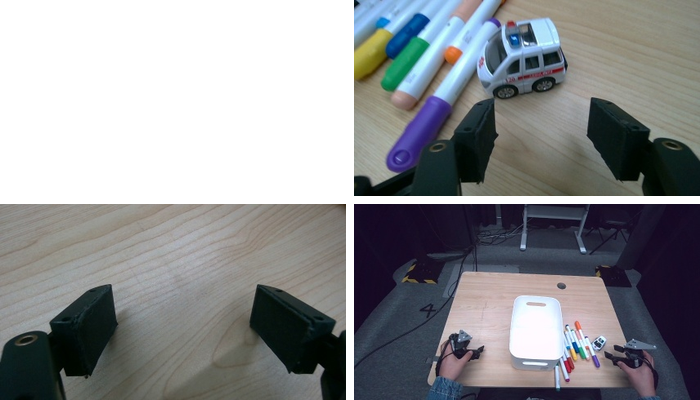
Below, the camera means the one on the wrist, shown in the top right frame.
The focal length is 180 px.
[request] I'd like to know the width of the car @ (523, 57). Answer in meters. Leave out the unit.
[reply] 0.059
